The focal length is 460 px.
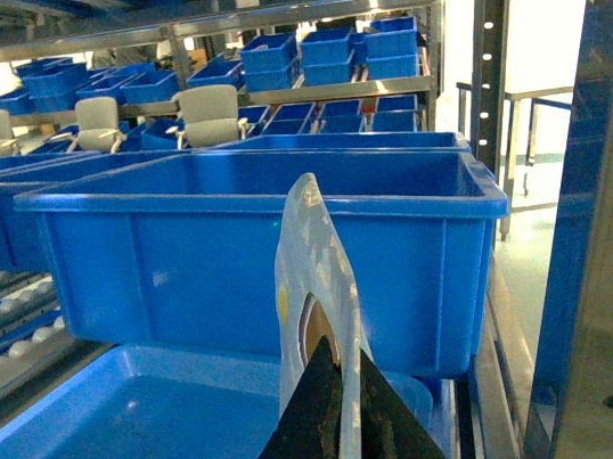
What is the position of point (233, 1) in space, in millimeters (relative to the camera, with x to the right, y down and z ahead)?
(-147, -453, 919)

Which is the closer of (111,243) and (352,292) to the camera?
(352,292)

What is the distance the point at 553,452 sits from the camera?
242 mm

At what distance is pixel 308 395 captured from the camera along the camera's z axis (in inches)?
2.98

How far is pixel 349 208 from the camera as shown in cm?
37.7

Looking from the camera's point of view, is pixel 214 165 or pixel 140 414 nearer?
pixel 140 414

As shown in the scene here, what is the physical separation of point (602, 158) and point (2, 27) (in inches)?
49.64

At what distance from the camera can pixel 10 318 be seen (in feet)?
2.213

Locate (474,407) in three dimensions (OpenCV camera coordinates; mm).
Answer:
(139, 148, 378)

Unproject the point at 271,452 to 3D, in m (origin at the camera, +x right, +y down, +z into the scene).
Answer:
(-0.005, 0.032, 0.065)

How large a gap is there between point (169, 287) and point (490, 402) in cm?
30.9

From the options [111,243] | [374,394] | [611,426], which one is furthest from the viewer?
[111,243]

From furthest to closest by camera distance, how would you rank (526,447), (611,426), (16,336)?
(16,336)
(526,447)
(611,426)

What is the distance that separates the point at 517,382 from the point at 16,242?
81.8cm

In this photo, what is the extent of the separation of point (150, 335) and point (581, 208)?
1.353ft

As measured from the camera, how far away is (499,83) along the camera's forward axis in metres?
0.784

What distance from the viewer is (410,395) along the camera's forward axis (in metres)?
0.381

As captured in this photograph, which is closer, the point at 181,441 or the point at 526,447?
the point at 526,447

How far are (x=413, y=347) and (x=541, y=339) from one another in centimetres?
14.6

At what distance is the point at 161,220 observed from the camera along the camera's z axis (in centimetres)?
43.0

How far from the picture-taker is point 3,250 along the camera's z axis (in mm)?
818

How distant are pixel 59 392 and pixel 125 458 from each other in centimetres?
9.6

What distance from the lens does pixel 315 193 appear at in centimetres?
13.1
